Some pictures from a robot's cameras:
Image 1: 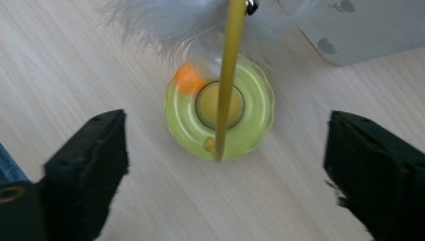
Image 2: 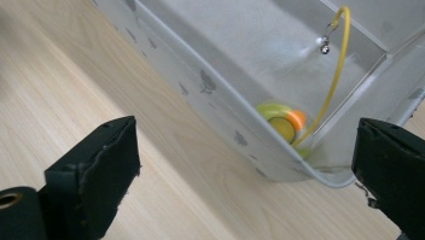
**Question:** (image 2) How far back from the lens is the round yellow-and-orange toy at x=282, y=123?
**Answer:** 33.3cm

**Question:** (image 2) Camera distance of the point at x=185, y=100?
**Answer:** 38.4cm

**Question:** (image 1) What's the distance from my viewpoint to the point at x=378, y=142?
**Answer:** 7.8cm

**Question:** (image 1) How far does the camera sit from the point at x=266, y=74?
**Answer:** 28.1cm

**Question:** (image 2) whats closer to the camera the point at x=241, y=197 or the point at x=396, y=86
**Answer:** the point at x=396, y=86

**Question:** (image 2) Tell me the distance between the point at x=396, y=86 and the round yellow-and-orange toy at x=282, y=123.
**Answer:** 13.1cm

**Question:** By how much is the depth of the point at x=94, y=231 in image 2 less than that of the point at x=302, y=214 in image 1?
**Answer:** 22.1cm

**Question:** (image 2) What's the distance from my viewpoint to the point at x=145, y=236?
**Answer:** 35.0cm

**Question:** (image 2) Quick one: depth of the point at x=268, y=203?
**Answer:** 34.9cm

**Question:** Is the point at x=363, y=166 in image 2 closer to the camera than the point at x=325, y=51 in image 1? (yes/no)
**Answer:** yes

